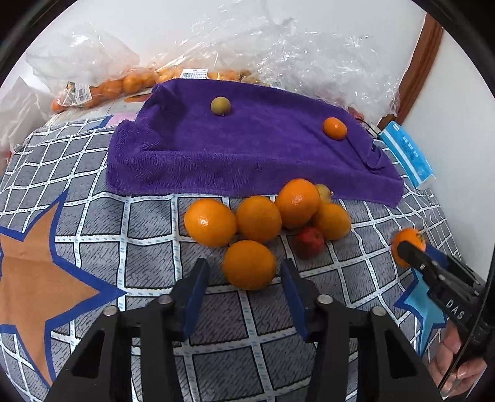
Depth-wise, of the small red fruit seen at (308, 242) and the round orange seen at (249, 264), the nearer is the round orange.
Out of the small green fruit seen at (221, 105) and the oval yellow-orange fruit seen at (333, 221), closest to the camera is the oval yellow-orange fruit.
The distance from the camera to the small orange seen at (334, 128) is 26 centimetres.
